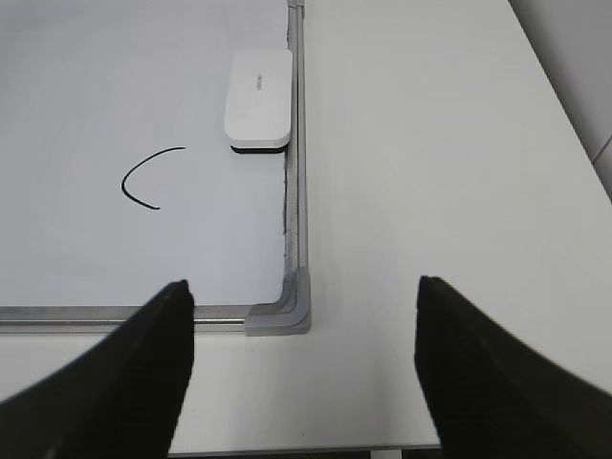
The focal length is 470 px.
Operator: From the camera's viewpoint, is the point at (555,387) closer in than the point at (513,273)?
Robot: yes
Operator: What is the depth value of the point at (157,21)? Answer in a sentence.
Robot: From the look of it, the point at (157,21) is 56.2 centimeters from the camera.
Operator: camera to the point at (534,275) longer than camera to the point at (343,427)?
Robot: yes
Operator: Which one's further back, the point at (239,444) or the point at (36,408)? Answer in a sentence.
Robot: Measured from the camera, the farther of the point at (239,444) and the point at (36,408) is the point at (239,444).
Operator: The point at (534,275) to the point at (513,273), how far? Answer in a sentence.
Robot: The point at (534,275) and the point at (513,273) sit about 1.6 centimeters from each other.
